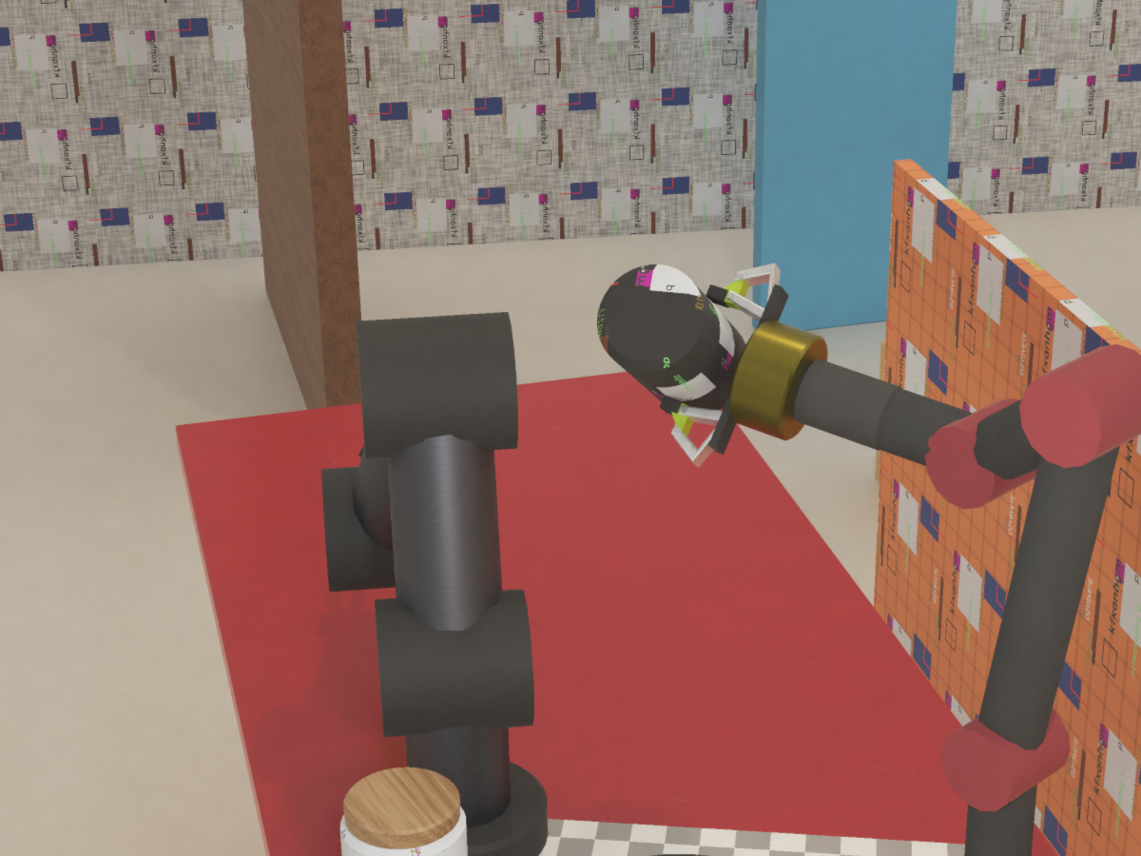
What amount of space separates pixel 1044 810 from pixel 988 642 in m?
0.187

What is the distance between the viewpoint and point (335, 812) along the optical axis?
5.725ft

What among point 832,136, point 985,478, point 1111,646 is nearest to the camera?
point 985,478

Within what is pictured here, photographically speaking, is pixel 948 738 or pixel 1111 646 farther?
pixel 1111 646

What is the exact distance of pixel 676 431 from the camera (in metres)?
1.611

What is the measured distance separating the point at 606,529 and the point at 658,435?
0.689ft

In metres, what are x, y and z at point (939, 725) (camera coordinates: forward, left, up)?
(1.839, -0.297, -0.239)

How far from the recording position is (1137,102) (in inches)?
180.80

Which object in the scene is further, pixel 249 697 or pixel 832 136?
pixel 832 136

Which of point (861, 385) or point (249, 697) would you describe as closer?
point (861, 385)

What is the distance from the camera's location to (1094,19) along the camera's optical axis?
14.788 feet

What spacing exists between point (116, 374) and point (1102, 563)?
2.332 metres

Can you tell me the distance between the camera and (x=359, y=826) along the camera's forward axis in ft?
4.952

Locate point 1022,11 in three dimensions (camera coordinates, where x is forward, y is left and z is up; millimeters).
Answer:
(4484, -886, 815)

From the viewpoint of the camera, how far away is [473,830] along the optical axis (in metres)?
1.661

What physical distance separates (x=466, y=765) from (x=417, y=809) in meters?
0.122

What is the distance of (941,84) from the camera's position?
13.099ft

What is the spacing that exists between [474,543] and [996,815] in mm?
401

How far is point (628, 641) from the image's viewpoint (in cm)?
196.6

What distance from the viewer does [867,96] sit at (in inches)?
156.21

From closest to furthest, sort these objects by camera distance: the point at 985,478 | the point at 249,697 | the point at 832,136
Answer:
the point at 985,478 < the point at 249,697 < the point at 832,136

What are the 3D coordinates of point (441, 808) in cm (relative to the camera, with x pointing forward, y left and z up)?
(152.3, 8.6, -25.4)

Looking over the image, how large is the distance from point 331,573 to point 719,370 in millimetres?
364
